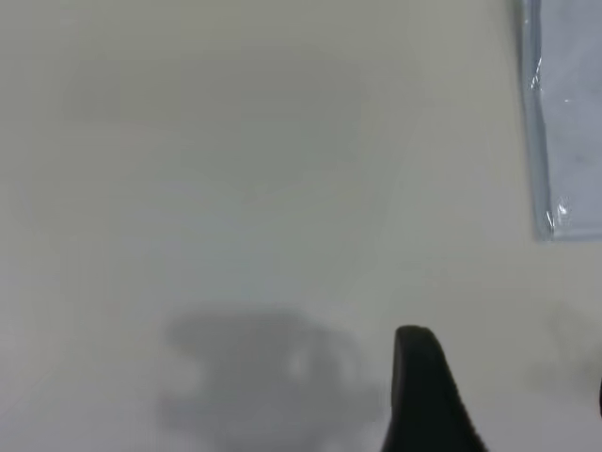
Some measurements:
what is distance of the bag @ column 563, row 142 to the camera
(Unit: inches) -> 18.5 inches
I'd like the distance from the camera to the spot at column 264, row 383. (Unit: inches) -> 16.9 inches
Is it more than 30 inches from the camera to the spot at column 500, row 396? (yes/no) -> no
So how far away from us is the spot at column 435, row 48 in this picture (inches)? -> 18.8 inches
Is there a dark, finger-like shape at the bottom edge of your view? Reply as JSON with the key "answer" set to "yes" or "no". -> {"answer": "yes"}
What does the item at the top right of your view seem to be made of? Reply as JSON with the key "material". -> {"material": "clear plastic"}
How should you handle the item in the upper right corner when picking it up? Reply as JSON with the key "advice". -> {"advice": "Pinch it gently by an edge, since it looks thin and flexible and could slip or crease, and avoid squeezing whatever may be inside."}
